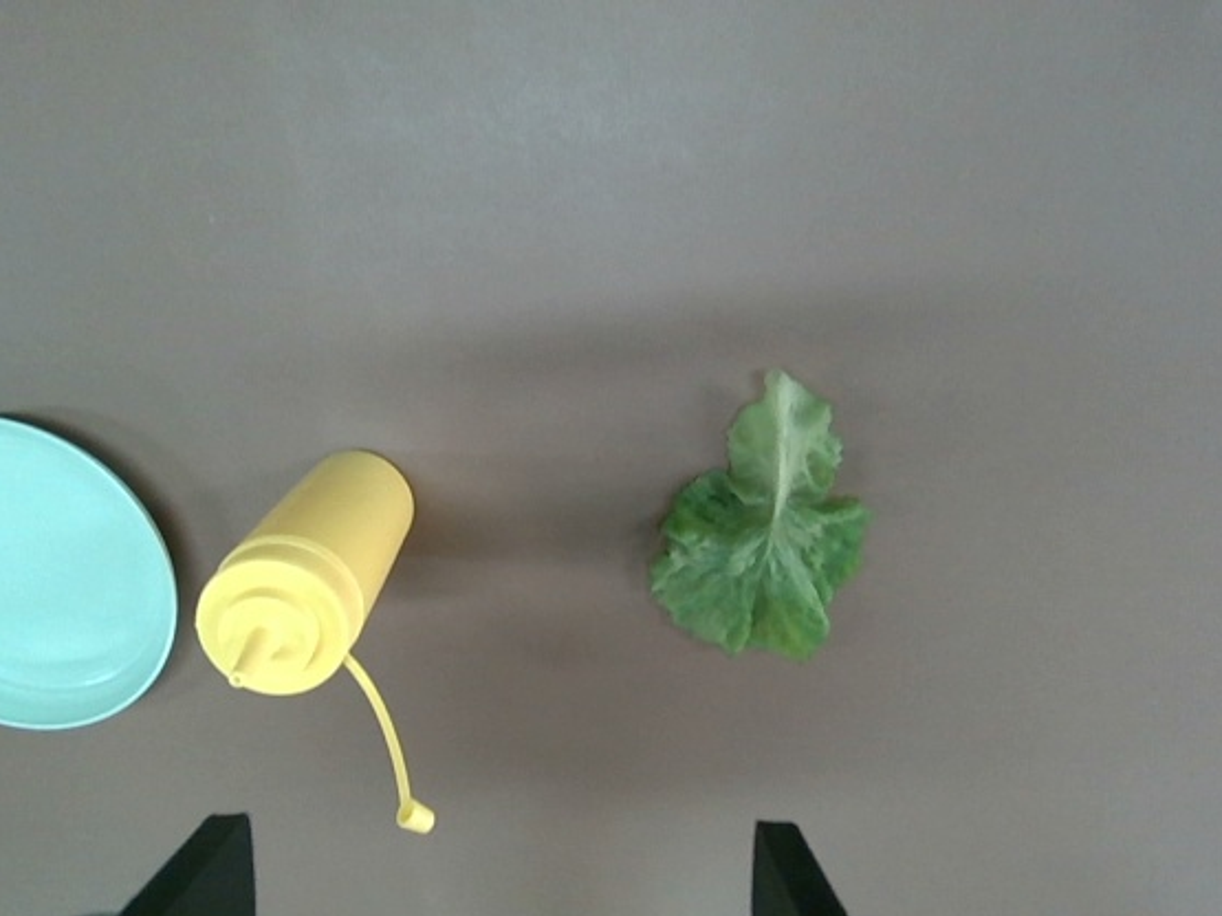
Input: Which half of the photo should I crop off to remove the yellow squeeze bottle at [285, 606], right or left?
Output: left
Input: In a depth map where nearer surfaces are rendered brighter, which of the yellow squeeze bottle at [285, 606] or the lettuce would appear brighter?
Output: the yellow squeeze bottle
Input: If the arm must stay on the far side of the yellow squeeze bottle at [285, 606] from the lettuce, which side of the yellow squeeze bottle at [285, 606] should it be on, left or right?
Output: left
